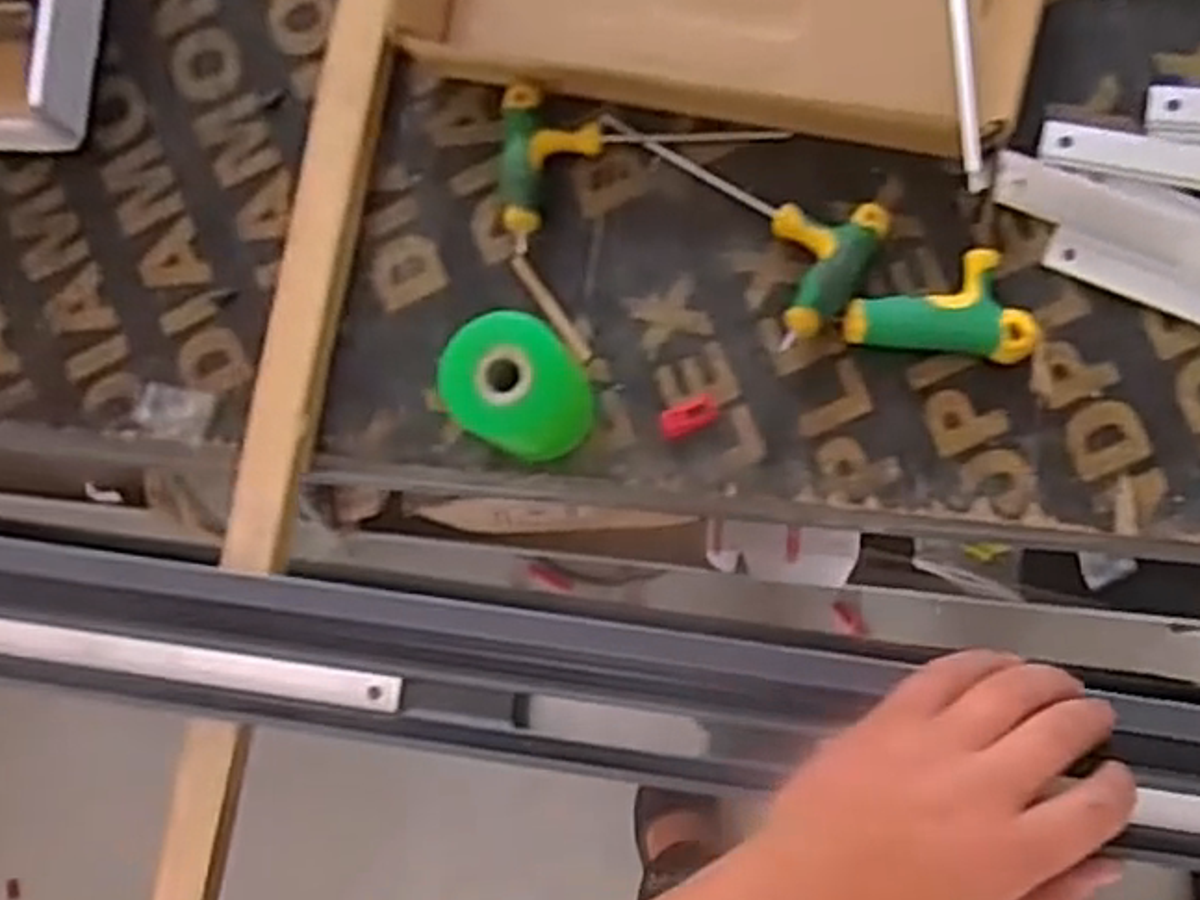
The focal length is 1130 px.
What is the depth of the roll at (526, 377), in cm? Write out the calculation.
Endpoints: (435, 387), (594, 387)
Actual span ≈ 7.0 cm
Apparent span = 594 - 435 = 159 px
Depth = focal length × actual span / apparent span = 1130 × 7.0 / 159 = 49.7 cm
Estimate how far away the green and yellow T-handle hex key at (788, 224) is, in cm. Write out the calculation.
Endpoints: (611, 117), (801, 344)
Actual span ≈ 13.3 cm
Apparent span = √((801 - 611)² + (344 - 117)²) = 296 px
Depth = focal length × actual span / apparent span = 1130 × 13.3 / 296 = 50.8 cm
